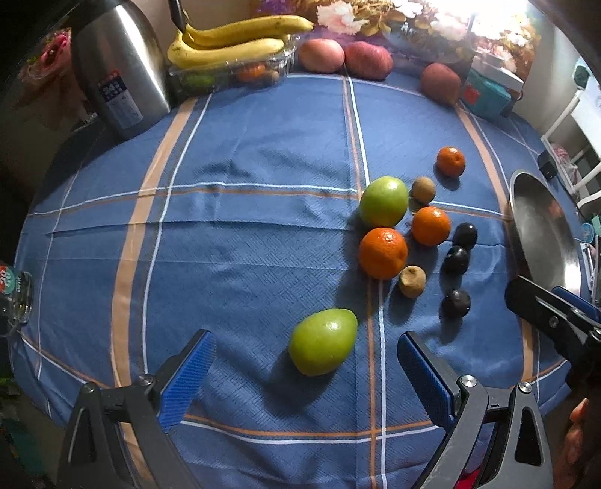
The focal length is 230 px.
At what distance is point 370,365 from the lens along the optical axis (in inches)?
6.39

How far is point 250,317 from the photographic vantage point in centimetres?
17.1

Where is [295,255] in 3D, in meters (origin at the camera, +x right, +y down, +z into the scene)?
(-0.007, -0.007, 0.186)

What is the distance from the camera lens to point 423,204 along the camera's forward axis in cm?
20.6

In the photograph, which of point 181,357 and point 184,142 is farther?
point 184,142

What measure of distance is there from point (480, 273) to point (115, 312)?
1.203 feet

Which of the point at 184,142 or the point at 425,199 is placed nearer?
the point at 425,199

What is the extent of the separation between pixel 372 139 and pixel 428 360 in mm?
238

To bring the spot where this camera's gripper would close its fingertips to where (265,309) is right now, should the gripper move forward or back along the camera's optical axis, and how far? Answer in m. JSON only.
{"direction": "forward", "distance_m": 0.043}

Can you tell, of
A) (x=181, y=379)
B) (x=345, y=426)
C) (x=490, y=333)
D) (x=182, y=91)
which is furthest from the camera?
(x=182, y=91)

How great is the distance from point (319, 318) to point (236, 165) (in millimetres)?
168

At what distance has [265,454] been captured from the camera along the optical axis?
136 millimetres

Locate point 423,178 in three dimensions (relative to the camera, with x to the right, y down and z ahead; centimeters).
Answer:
(11.8, -8.5, 19.4)

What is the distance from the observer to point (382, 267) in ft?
0.517

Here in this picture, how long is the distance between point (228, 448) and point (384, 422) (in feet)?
0.422

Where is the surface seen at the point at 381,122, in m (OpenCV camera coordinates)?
(0.098, -0.178, 0.240)

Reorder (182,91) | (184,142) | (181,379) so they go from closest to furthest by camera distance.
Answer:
(181,379) → (184,142) → (182,91)

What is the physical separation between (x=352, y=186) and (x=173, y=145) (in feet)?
0.710

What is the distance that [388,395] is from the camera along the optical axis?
0.509 feet

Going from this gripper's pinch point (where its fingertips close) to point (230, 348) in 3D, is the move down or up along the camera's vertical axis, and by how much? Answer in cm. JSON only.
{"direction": "down", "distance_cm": 3.0}

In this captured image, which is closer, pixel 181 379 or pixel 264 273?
pixel 181 379

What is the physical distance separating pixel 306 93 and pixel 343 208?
7.62 inches

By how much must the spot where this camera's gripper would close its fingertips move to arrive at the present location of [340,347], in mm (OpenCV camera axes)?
(23, 17, 8)

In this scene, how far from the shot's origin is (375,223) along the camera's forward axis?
0.579 ft

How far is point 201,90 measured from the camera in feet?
0.818

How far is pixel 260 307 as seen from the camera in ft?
0.569

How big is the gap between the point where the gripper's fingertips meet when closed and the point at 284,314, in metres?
0.045
